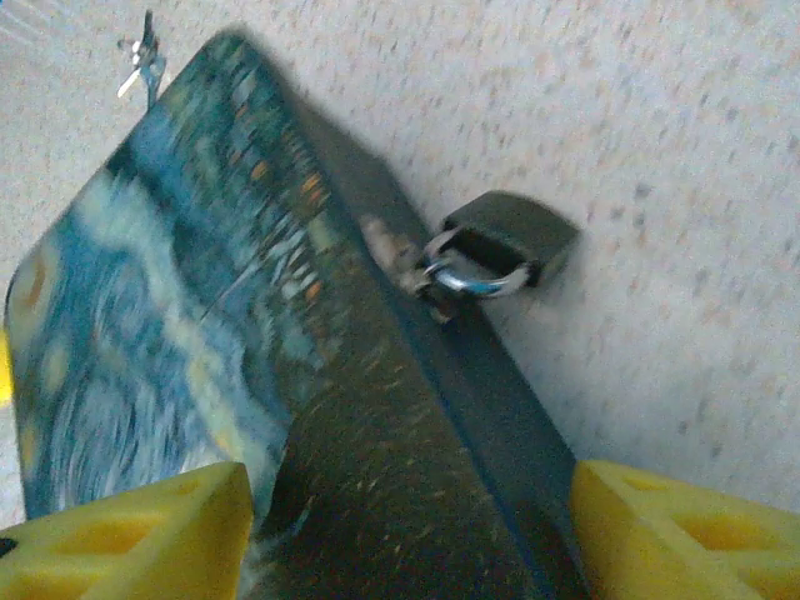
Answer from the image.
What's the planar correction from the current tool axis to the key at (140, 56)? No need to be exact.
left 167 mm, up 78 mm
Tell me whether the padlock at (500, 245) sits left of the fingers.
no
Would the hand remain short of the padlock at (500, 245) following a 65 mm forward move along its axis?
no
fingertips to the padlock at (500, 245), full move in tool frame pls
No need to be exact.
right 23 mm, up 31 mm, forward 49 mm
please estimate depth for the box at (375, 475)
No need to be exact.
around 82 mm
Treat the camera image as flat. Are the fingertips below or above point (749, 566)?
above
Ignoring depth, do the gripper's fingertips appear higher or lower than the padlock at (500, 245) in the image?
lower
